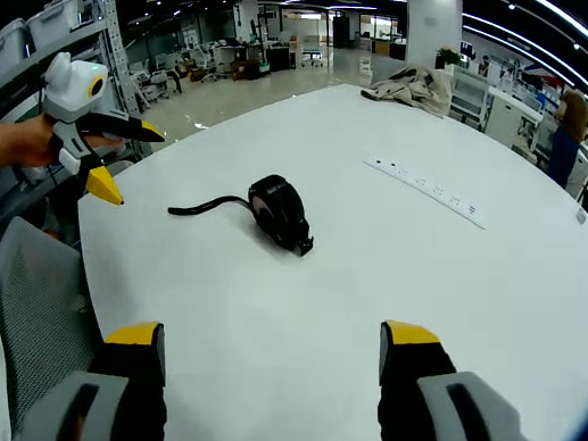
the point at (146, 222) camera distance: 1.2 ft
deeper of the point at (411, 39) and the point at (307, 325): The point at (411, 39)
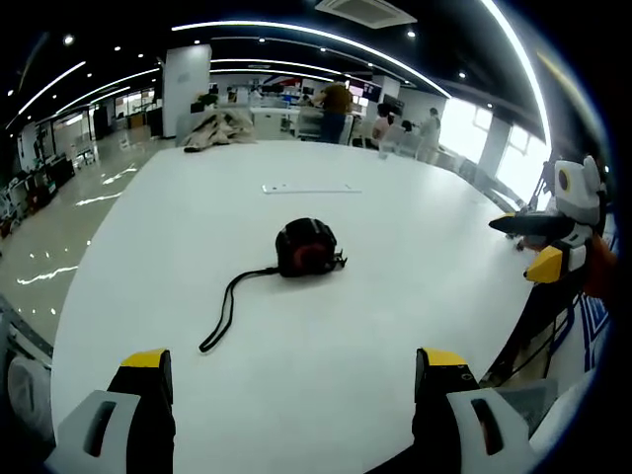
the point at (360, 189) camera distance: 2.1 ft
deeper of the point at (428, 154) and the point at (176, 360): The point at (428, 154)
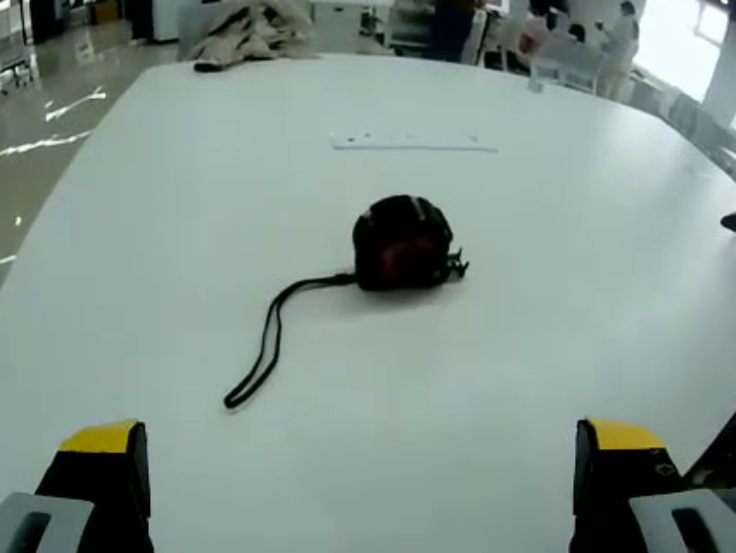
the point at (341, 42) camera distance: 8.8 ft
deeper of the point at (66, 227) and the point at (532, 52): The point at (532, 52)
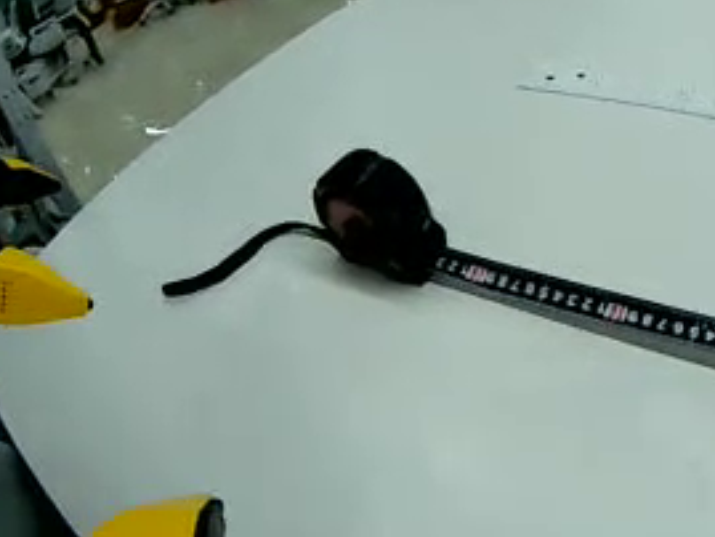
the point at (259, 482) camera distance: 1.1 ft
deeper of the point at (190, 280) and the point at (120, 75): The point at (120, 75)
